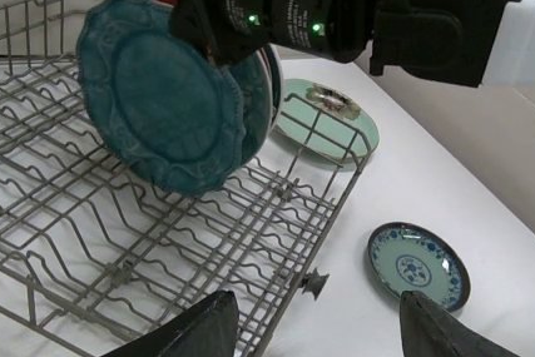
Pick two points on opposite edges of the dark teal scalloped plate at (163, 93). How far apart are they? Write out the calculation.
Actual span ≈ 20.4 cm
Opposite edges: (77, 49), (259, 147)
Span in pixels = sqrt((259 - 77)^2 + (147 - 49)^2) = 207 px
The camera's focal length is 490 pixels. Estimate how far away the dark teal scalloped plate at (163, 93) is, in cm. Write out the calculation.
Distance from the camera = focal length * actual span / span in pixels = 490 * 20.4 / 207 = 48.3 cm
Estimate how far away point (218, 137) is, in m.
0.498
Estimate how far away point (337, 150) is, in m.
0.757
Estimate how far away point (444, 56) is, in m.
0.305
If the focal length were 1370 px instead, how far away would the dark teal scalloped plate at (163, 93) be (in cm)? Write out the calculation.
Distance from the camera = focal length * actual span / span in pixels = 1370 * 20.4 / 207 = 135.0 cm
